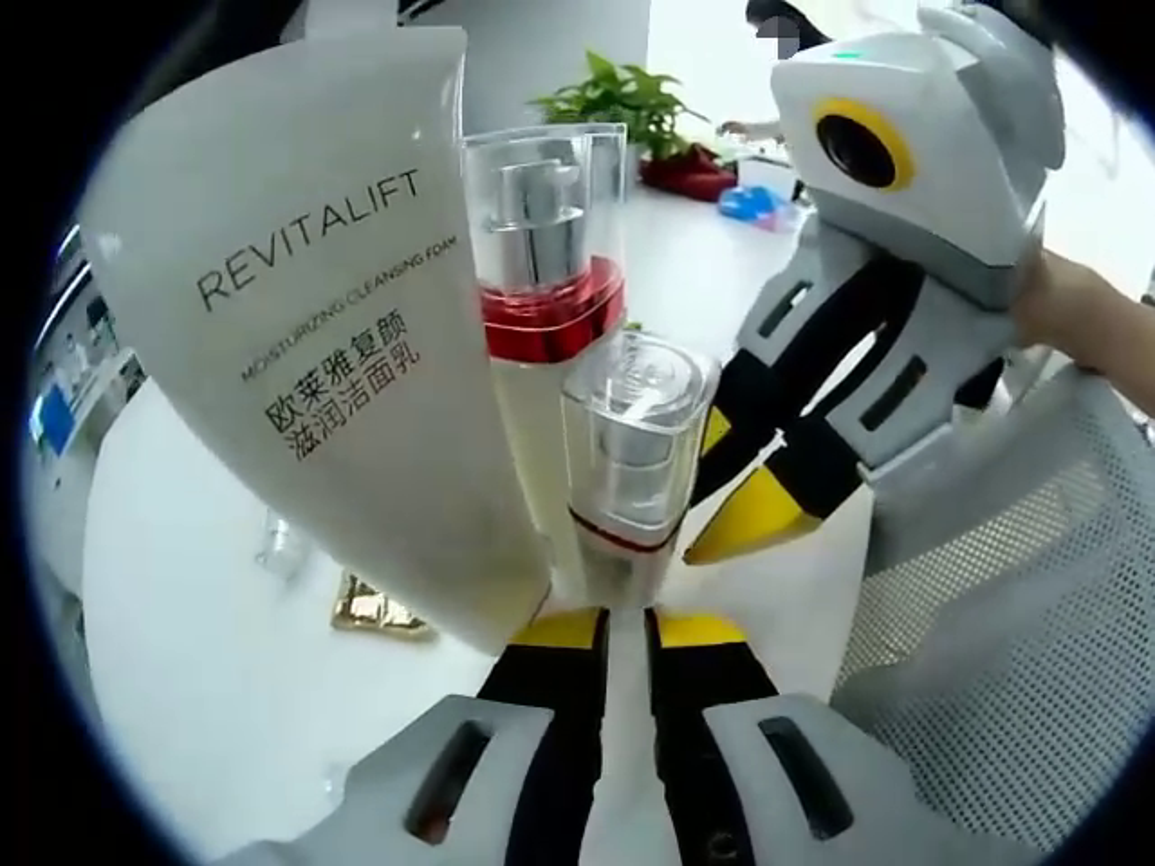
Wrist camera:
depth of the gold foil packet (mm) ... 145
